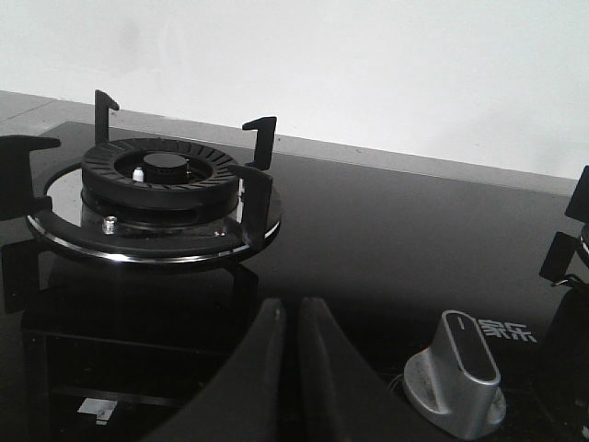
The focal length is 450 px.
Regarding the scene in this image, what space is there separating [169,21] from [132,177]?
0.944ft

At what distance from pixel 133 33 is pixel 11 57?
0.154 metres

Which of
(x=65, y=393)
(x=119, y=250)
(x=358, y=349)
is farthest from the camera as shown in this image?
(x=119, y=250)

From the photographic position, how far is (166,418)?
0.571ft

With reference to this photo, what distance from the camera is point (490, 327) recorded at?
0.263m

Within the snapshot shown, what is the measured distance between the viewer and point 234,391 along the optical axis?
7.2 centimetres

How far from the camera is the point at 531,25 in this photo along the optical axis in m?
0.538

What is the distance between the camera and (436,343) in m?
0.193

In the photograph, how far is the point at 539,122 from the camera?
1.917 feet

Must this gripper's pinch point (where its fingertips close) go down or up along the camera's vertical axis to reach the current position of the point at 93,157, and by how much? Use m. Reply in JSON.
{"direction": "up", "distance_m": 0.064}

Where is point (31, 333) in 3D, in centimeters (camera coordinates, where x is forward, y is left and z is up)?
(20.4, 11.7, -5.8)

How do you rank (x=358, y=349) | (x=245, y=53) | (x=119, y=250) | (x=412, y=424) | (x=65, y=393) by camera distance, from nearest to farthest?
(x=412, y=424) < (x=65, y=393) < (x=358, y=349) < (x=119, y=250) < (x=245, y=53)

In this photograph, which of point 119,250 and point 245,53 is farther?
point 245,53

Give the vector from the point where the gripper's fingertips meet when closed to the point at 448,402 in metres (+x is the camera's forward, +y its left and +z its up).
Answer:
(0.061, -0.060, -0.044)

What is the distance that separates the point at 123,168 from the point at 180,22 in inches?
10.99

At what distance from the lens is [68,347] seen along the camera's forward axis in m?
0.199

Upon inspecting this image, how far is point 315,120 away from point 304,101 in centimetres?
2.7

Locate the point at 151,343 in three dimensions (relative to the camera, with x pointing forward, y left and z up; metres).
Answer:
(0.209, 0.066, -0.065)

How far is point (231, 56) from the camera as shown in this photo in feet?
1.799

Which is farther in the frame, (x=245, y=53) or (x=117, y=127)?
(x=245, y=53)

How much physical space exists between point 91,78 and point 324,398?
1.896 ft

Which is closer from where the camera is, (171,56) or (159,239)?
(159,239)

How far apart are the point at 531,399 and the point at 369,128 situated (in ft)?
1.375

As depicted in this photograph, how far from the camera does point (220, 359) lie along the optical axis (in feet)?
0.676

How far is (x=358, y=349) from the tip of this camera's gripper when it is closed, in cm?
12.0

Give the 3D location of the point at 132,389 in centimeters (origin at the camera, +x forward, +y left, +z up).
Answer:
(18.3, 6.5, -7.5)

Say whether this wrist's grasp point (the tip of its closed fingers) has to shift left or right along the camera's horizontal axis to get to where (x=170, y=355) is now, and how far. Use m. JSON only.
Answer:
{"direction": "left", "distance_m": 0.055}
